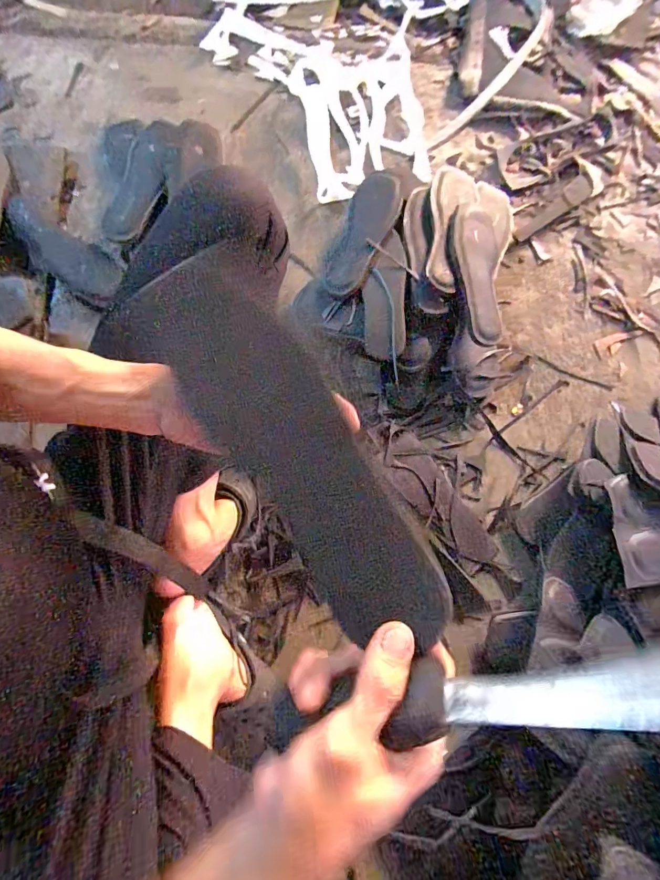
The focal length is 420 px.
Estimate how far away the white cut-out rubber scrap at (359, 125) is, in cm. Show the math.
Endpoints: (313, 48), (351, 197)
True size ≈ 30.4 cm
Size in pixels = √((351 − 313)² + (197 − 48)²) = 154 px
Distance = focal length × true size ÷ size in pixels = 420 × 30.4 ÷ 154 = 82.9 cm
